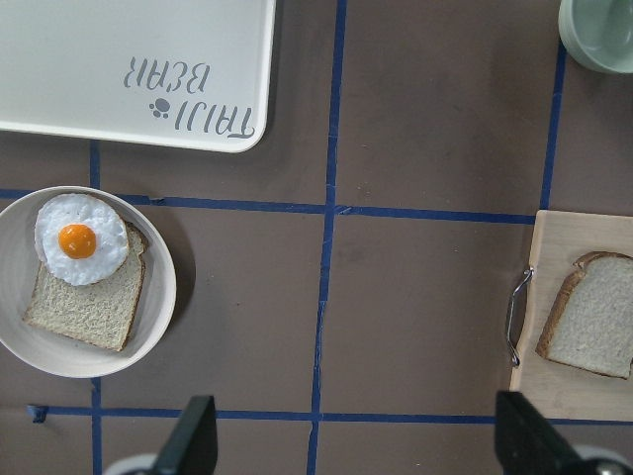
Operator: Taking the gripper as zero, is the fried egg @ (x=82, y=246)'s sideways error toward the camera's right or left?
A: right
B: left
Robot: B
Operator: Would the NumPy slice img[:, :img.shape[1] // 2] include the fried egg @ (x=82, y=246)?
A: yes
B: no
Robot: A
